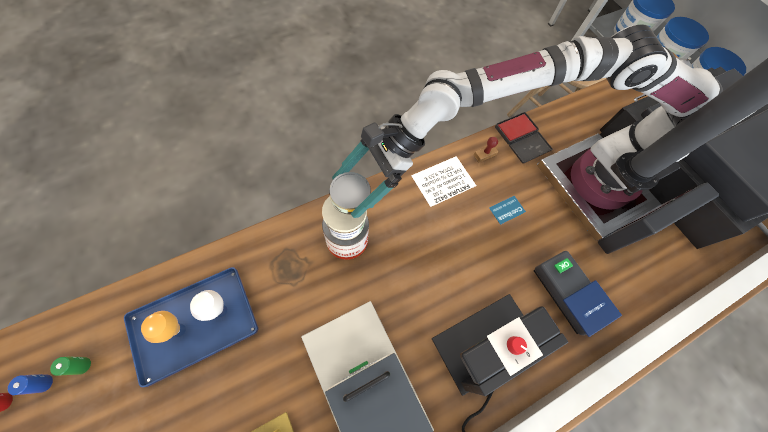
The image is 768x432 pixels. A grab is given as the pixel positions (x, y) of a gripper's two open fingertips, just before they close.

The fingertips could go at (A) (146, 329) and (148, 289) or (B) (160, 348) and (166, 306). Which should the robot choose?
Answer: B

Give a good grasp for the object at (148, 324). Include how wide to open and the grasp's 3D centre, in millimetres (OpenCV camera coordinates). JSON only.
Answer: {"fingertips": [[154, 348], [171, 306]], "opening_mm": 79, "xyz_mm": [-429, 216, 659]}

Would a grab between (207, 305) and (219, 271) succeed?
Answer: No

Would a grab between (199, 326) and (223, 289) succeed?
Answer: Yes

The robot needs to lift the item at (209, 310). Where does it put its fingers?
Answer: [[198, 325], [219, 287]]

